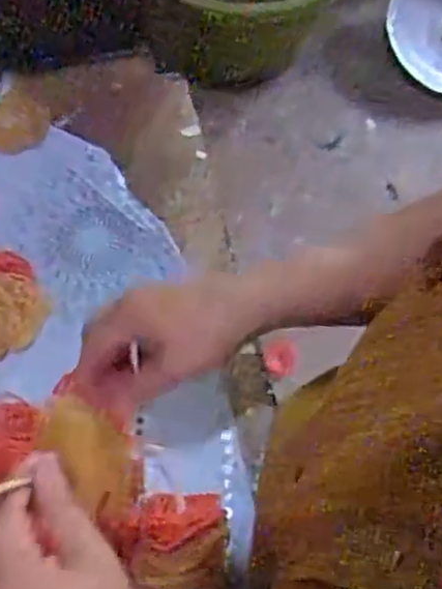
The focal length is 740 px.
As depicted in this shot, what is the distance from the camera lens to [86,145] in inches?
26.92

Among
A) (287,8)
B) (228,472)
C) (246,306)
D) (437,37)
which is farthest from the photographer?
(437,37)

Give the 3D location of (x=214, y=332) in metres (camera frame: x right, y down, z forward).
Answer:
(-0.004, 0.024, 0.469)

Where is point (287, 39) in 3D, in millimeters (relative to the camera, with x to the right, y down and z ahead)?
(135, -522, 1540)

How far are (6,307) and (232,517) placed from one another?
250mm

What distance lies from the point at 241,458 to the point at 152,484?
0.245 ft

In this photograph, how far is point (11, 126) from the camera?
69.3 cm

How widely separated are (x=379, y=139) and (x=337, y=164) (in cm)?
10.5

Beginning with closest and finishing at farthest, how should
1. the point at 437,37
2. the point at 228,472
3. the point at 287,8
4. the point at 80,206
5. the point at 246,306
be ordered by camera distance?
the point at 246,306, the point at 228,472, the point at 80,206, the point at 287,8, the point at 437,37

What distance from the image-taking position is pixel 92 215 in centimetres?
65.6

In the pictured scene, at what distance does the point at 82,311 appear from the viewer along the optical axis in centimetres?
62.7

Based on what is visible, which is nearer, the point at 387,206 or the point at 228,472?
the point at 228,472

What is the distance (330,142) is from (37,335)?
106.5 cm

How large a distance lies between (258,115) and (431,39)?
1.415 ft

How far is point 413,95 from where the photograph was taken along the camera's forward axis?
1.58 metres

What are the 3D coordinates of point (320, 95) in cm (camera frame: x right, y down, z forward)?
(20.3, -40.7, 153.9)

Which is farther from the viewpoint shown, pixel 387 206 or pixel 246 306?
pixel 387 206

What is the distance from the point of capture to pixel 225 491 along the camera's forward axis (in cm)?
57.9

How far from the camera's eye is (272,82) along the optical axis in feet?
5.05

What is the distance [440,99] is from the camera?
5.248 ft

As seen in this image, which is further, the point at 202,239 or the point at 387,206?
the point at 387,206

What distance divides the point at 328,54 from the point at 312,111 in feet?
0.54

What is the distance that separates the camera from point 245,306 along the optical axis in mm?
470
